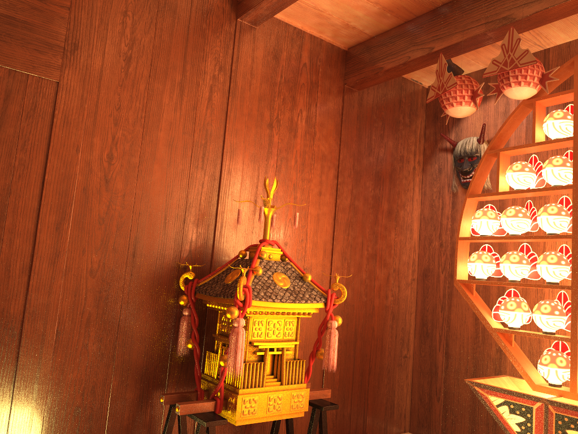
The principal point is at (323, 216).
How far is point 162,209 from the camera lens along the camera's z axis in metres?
2.43

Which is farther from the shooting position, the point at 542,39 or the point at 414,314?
the point at 414,314

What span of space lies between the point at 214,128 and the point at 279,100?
47 cm

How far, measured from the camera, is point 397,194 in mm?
3496

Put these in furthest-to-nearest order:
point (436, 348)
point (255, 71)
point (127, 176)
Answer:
point (436, 348) > point (255, 71) > point (127, 176)

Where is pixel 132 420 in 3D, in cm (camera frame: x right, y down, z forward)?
(-88, 93, 229)

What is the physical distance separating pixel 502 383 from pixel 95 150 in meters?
2.21

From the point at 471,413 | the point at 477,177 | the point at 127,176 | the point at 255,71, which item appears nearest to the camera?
the point at 127,176

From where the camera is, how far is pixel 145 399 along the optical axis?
233 centimetres

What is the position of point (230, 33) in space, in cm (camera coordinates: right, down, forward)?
(-51, -100, 271)

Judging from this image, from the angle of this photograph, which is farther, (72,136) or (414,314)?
(414,314)

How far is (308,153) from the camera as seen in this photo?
3.01m

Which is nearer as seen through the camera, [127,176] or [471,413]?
[127,176]

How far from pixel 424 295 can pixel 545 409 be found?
1526mm

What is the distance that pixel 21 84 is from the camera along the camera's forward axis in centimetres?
207

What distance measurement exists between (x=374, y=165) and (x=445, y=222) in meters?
0.64

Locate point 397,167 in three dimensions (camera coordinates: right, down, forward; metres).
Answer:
(0.51, -0.35, 3.51)

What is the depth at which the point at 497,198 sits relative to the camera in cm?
254

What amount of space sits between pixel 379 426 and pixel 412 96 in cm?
231

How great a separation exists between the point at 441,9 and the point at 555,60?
2.78ft

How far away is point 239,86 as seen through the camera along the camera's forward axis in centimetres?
272

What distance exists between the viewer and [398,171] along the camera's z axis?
11.5ft

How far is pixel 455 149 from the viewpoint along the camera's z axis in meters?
3.40
